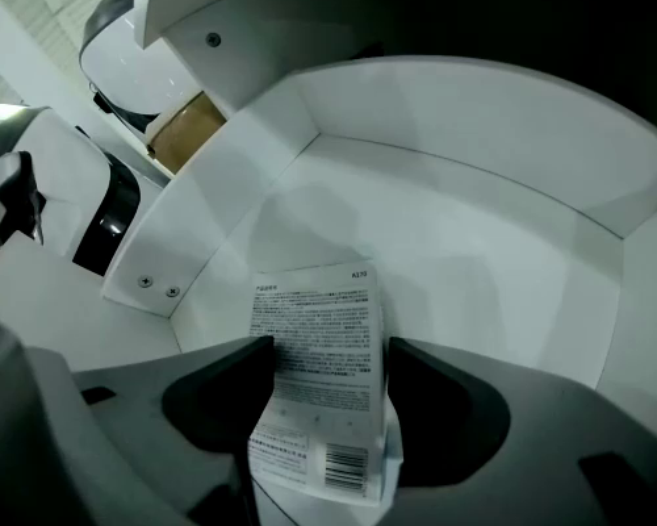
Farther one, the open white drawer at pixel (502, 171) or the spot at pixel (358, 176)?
the spot at pixel (358, 176)
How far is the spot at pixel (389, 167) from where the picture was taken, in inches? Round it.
6in
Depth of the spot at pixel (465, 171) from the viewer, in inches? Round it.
5in
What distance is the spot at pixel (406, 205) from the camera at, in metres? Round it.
0.14m
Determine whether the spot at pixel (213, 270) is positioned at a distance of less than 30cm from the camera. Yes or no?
yes
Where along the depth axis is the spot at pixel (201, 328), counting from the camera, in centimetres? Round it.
17cm
